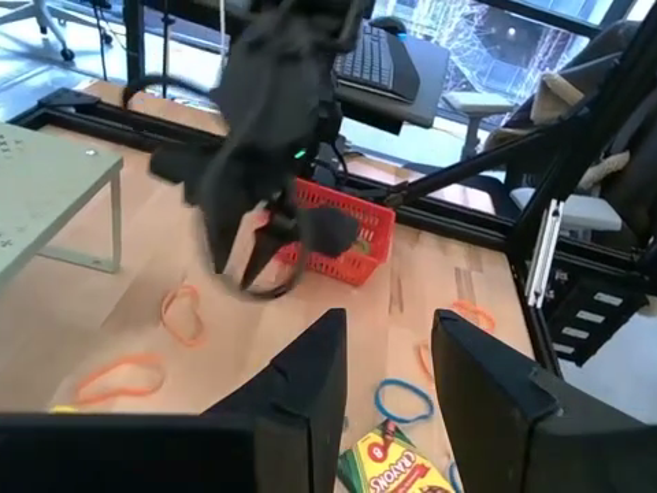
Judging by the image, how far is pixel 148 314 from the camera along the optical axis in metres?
0.447

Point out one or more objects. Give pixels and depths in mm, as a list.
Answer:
- pink tray (372, 221): 593 mm

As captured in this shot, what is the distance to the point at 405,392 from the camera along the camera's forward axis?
44.5cm

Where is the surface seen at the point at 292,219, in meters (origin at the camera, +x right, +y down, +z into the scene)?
(-0.029, -0.022, 0.364)

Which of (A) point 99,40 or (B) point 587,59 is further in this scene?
(A) point 99,40

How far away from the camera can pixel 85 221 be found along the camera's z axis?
20.55 inches

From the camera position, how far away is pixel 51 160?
0.378 metres

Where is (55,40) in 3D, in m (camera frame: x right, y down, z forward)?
(-1.740, -1.314, 2.877)

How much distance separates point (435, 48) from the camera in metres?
1.231

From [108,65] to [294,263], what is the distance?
111.47 inches

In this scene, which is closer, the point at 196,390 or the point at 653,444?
the point at 653,444

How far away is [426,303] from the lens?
55.2cm

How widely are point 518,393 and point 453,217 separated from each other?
65.6 centimetres

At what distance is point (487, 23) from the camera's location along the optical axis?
2.940 m

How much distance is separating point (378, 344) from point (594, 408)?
17.15 inches

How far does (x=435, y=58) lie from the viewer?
45.47 inches

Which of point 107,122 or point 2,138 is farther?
point 107,122

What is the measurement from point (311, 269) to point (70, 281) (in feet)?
0.842
